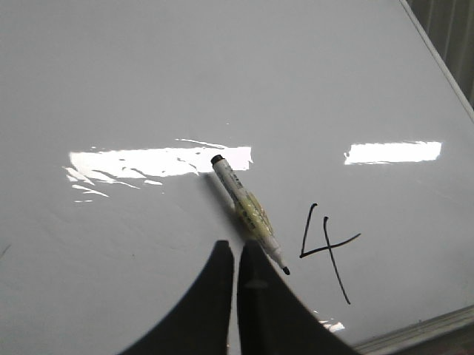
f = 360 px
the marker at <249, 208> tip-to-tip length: 113 millimeters.
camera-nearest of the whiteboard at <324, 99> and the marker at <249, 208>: The marker.
